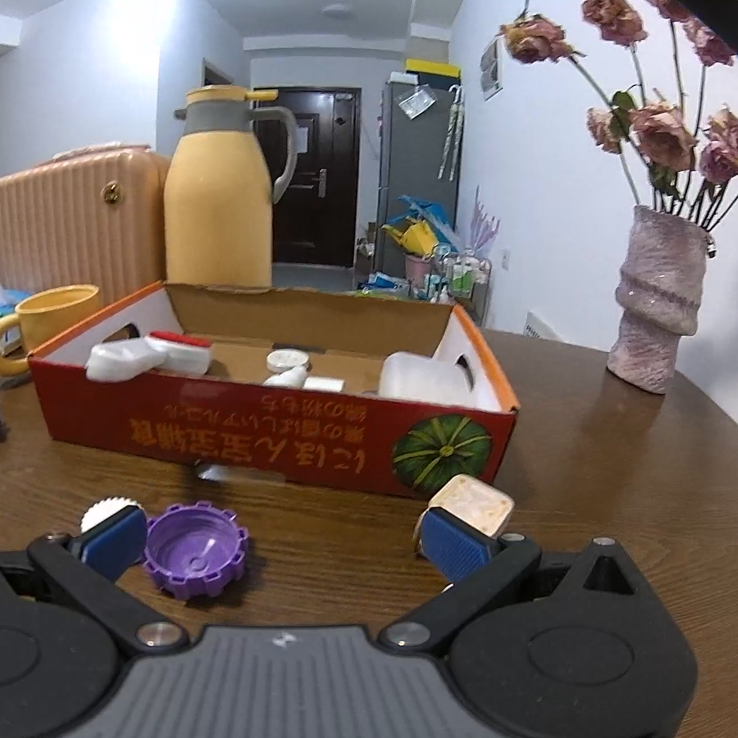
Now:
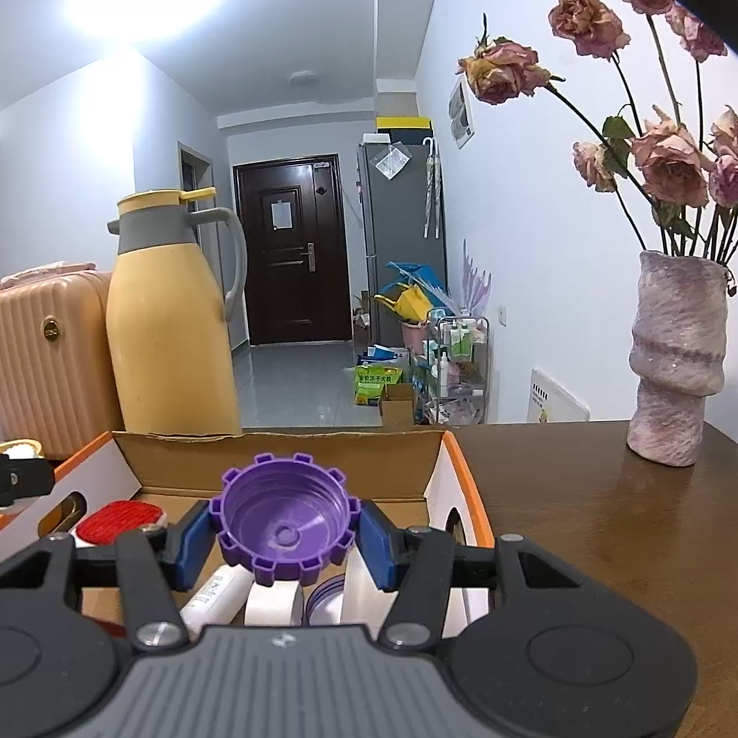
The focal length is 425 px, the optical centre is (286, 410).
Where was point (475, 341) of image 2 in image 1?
[476, 280]
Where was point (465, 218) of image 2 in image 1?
[481, 165]
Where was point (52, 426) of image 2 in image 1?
[99, 280]
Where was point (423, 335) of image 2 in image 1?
[425, 269]
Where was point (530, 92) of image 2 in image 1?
[554, 59]
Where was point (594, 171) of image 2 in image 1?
[603, 134]
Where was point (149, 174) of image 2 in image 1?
[173, 85]
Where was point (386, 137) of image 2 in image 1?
[413, 79]
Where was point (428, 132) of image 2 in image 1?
[456, 80]
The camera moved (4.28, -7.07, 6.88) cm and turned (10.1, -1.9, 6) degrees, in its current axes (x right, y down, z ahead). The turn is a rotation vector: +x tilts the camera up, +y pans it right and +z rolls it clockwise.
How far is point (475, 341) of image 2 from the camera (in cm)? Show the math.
In image 1: (476, 280)
Lens distortion: too large to triangulate
Depth by eye ≈ 177.4 cm
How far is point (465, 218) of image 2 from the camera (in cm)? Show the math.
In image 1: (481, 165)
Lens distortion: too large to triangulate
Depth by eye ≈ 199.5 cm
